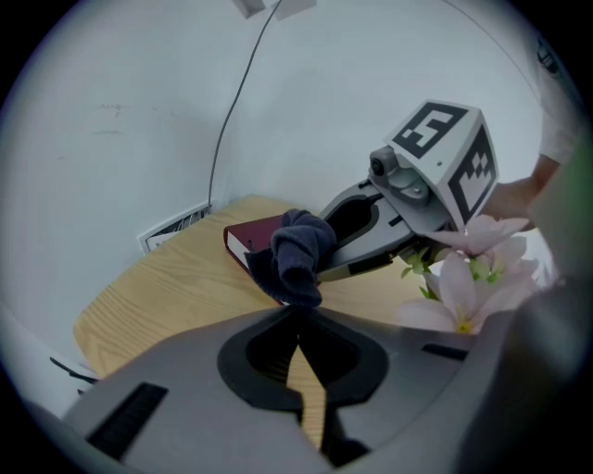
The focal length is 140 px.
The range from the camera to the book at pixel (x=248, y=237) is 0.196 metres.
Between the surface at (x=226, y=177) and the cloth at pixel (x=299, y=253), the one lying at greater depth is the surface at (x=226, y=177).
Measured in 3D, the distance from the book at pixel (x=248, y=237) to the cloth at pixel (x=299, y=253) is 0.138 metres.
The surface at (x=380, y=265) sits 0.109 metres from the camera.
